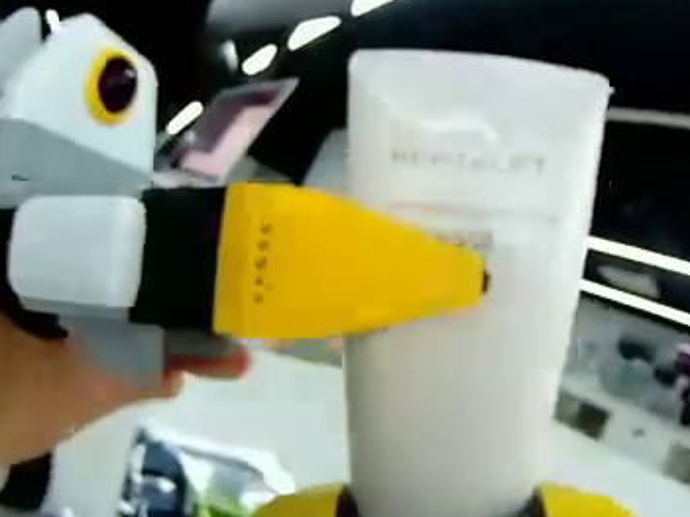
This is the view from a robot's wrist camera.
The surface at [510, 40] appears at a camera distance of 2677 mm.
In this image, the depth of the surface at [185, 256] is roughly 69 mm.
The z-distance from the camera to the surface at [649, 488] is 511 mm.
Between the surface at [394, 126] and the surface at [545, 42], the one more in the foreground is the surface at [394, 126].
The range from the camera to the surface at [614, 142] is 2824 mm.
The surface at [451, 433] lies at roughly 74 mm from the camera.
